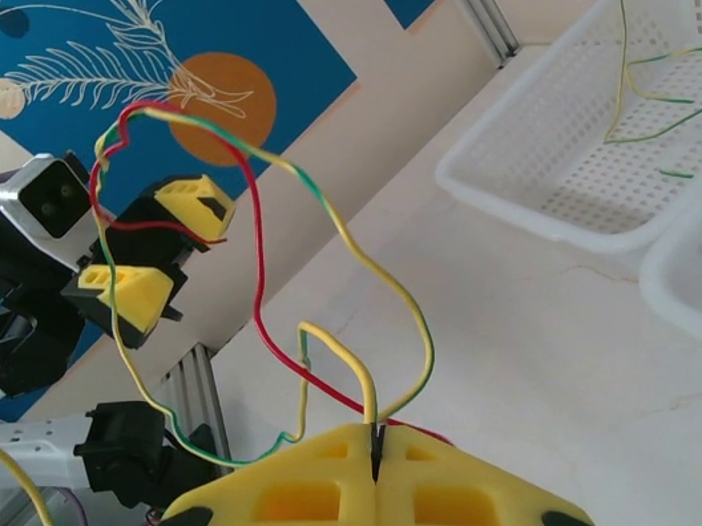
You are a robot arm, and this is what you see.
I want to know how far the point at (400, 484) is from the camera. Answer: 2.7 in
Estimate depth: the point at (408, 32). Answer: 32.8 in
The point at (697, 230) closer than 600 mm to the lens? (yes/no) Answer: yes
